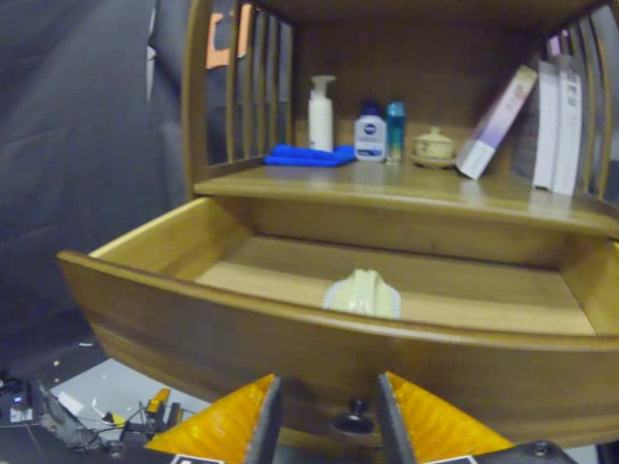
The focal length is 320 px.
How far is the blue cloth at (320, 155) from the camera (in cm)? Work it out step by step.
Real size ≈ 15.8 cm
Opposite edges: (267, 155), (355, 156)
Apparent size = √((355 - 267)² + (156 - 155)²) = 88 px
Depth = focal length × real size / apparent size = 320 × 15.8 / 88 = 57.5 cm
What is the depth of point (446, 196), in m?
0.32
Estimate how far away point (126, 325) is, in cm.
21.1
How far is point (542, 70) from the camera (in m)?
0.33
